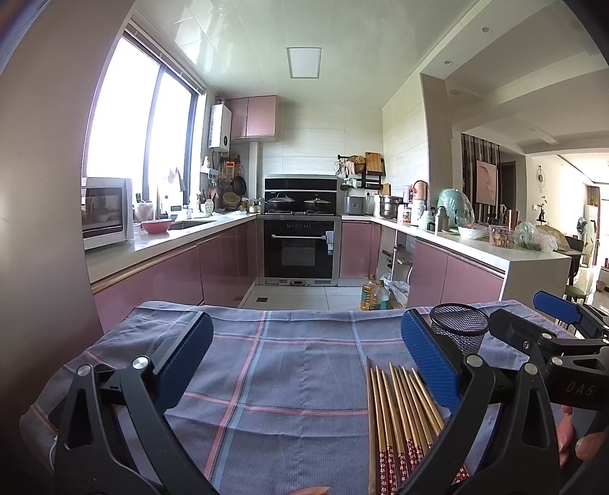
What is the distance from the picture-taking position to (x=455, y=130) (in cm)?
279.1

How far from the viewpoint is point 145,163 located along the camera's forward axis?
4.611 ft

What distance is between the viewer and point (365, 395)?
0.24 m

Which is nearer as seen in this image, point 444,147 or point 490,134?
point 444,147

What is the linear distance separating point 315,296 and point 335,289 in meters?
0.27

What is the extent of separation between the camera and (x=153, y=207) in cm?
136.9

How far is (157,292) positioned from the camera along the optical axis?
0.72 metres

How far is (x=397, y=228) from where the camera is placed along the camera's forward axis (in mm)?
1678

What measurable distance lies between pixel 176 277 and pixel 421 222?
1.54 m

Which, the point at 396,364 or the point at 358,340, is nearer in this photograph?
the point at 396,364

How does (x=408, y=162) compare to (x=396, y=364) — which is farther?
(x=408, y=162)

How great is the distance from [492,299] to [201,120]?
108.66 inches

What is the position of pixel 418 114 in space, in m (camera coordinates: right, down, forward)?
(1.037, -1.230, 1.744)

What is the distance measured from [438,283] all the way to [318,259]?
155.3 centimetres

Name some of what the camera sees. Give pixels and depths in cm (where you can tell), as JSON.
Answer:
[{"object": "chopsticks", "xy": [400, 415], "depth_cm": 19.6}, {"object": "cup", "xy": [459, 328]}]

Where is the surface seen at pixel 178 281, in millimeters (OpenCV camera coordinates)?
(-550, 152, 892)

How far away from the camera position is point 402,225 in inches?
65.26

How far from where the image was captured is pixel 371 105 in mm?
2657
